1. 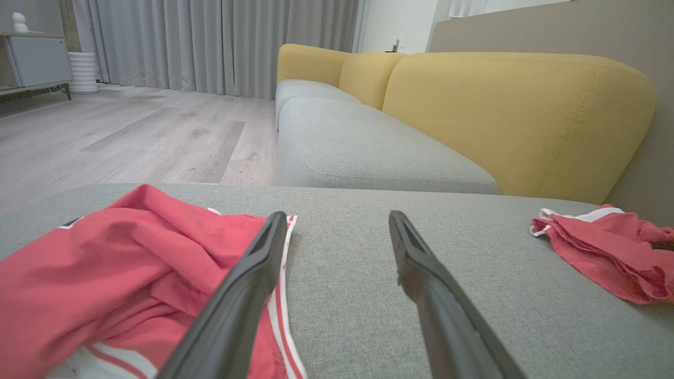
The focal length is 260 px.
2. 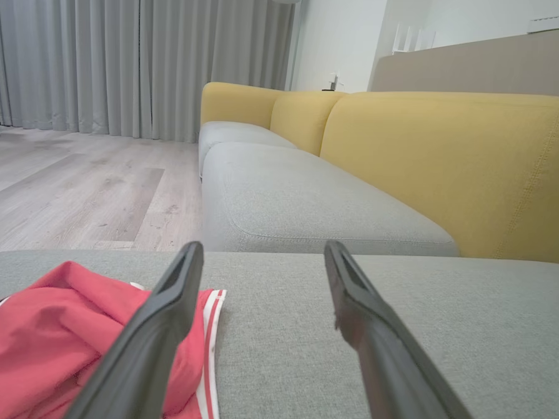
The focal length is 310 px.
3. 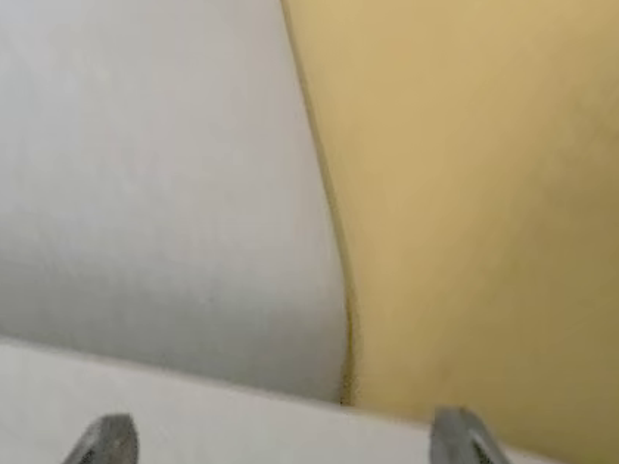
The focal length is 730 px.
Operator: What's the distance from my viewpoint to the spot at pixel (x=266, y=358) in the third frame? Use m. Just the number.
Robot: 0.519
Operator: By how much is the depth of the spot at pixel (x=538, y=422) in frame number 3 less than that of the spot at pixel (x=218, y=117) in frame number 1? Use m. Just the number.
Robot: 1.682
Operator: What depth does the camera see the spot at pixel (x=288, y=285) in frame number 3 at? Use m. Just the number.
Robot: 0.553
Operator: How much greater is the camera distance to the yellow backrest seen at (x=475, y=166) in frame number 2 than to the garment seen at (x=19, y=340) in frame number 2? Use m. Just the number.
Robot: 0.617
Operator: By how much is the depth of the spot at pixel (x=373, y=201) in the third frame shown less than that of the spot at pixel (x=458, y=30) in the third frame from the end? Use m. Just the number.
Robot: 0.809
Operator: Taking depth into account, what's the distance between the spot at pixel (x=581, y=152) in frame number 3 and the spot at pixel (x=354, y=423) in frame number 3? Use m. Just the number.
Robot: 0.192
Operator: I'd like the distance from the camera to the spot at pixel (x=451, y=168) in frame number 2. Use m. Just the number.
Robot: 0.832
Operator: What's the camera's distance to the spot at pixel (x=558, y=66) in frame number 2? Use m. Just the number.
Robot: 0.900
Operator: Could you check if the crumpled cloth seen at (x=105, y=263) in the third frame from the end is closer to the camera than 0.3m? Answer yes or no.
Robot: Yes.
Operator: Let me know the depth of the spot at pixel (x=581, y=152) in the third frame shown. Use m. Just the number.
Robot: 0.418
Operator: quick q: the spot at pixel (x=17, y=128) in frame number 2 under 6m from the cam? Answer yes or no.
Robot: Yes.
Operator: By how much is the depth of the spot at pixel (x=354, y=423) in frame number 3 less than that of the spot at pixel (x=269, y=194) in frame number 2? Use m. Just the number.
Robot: 0.347
